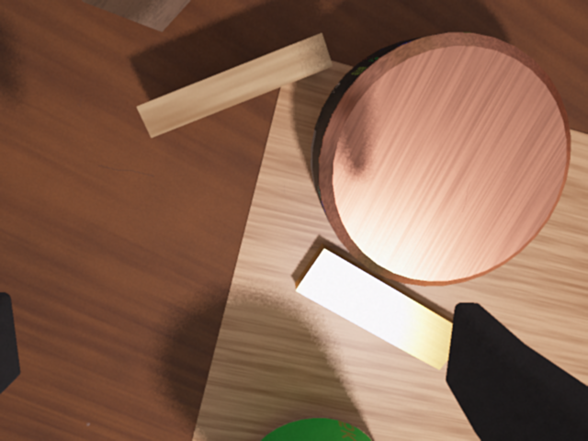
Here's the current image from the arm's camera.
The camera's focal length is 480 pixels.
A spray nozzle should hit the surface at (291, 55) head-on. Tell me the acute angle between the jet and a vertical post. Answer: 0 deg
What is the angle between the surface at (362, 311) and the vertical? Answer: 90 deg
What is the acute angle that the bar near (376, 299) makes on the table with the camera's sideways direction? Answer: 33 deg
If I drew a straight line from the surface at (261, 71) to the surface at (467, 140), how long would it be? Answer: 6.9 centimetres
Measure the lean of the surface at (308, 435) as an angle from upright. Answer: 0 deg
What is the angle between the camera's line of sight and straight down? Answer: 18 deg
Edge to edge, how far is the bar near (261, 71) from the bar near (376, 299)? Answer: 6.5 centimetres
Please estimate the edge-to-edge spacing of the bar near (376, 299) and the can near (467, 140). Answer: 0.8 centimetres
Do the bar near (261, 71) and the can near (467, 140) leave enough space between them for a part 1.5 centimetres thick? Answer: No
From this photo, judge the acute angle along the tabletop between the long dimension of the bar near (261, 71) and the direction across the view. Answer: 21 deg
